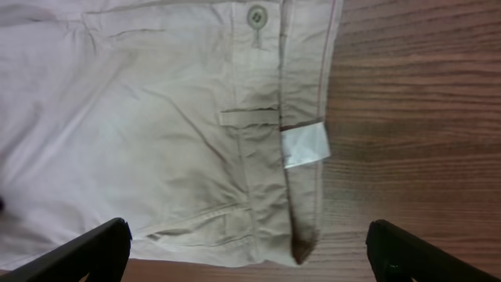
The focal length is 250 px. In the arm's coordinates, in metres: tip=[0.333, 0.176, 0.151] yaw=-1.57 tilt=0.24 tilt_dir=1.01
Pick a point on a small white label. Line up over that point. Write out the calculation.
Small white label: at (305, 143)
Where the gripper would land: (282, 127)
Offset right in the picture ≈ 0.023 m
Offset up in the picture ≈ -0.014 m
Picture right, in the arm's axes = (cos(yaw), sin(yaw)) = (cos(-1.57), sin(-1.57)) = (0.001, -1.000)
Picture up, in the arm's axes = (-sin(yaw), cos(yaw)) = (1.000, 0.001)
Move = offset right × picture right + offset up × picture up = 0.023 × (0.001, -1.000) + (-0.014) × (1.000, 0.001) = (-0.014, -0.023) m
Goal = tip + move = (0.333, 0.176) + (-0.014, -0.023) = (0.319, 0.153) m
Distance to move = √((-0.014)² + (-0.023)²) = 0.027 m
Already lined up (within 0.02 m)? 0.027 ≥ 0.02, so no
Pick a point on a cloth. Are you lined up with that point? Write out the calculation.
Cloth: at (157, 88)
Where the gripper would land: (282, 127)
Offset right in the picture ≈ -0.130 m
Offset up in the picture ≈ 0.034 m
Picture right, in the arm's axes = (cos(yaw), sin(yaw)) = (cos(-1.57), sin(-1.57)) = (0.001, -1.000)
Picture up, in the arm's axes = (-sin(yaw), cos(yaw)) = (1.000, 0.001)
Move = offset right × picture right + offset up × picture up = -0.130 × (0.001, -1.000) + 0.034 × (1.000, 0.001) = (0.034, 0.130) m
Goal = tip + move = (0.333, 0.176) + (0.034, 0.130) = (0.367, 0.306) m
Distance to move = √(0.034² + 0.130²) = 0.134 m
Lined up (within 0.02 m)? 0.134 ≥ 0.02, so no
